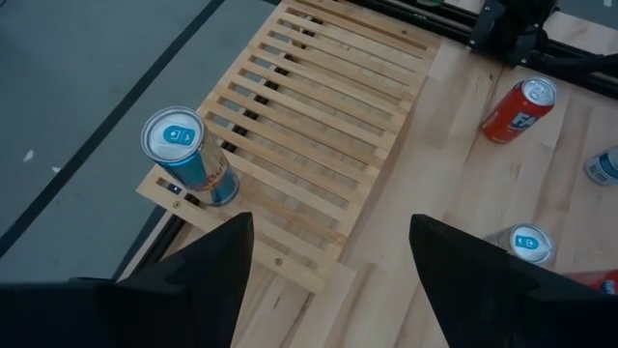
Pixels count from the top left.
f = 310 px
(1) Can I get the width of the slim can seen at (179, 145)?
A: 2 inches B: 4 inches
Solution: A: 2 inches
